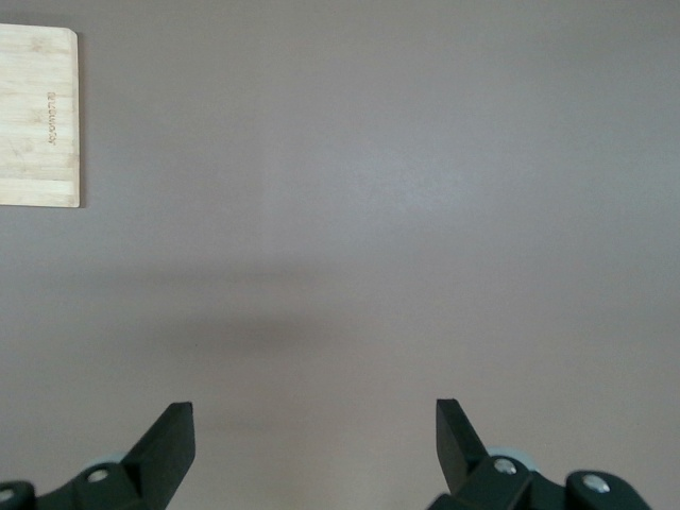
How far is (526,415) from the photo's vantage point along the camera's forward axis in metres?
0.627

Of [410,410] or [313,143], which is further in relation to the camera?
[410,410]

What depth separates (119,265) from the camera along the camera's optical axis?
596 mm

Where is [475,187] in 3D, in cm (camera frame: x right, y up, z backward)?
(19.1, 9.9, -59.0)

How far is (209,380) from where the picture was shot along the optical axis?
24.24 inches

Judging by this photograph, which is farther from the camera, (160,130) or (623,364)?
(623,364)

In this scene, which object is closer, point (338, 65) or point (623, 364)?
point (338, 65)

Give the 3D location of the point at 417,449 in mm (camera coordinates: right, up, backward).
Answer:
(115, -298, -631)

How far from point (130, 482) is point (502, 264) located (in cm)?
57.7

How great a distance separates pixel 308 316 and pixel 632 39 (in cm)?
60.2

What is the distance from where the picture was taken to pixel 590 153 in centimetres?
58.6

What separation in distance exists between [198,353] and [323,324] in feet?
0.631

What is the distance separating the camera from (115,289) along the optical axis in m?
0.599

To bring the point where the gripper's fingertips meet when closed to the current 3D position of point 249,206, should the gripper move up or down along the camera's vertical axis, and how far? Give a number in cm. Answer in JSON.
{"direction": "up", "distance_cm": 13.1}

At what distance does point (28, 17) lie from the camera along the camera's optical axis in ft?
1.829

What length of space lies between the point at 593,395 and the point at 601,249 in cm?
22.6

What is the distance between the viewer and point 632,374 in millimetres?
622

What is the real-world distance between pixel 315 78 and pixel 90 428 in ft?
2.032

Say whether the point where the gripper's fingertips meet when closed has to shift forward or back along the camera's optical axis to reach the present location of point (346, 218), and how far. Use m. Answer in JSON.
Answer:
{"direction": "forward", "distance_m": 0.429}

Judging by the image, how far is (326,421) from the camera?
624 mm

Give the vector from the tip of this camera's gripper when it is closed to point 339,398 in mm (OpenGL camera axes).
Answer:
(6, -155, -457)

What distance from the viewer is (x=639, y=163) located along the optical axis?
588 mm

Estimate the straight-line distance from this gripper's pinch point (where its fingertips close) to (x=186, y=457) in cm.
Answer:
5.0

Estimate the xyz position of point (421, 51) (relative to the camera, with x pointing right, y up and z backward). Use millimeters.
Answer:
(109, 286, -569)

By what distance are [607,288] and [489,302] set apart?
17.8 centimetres
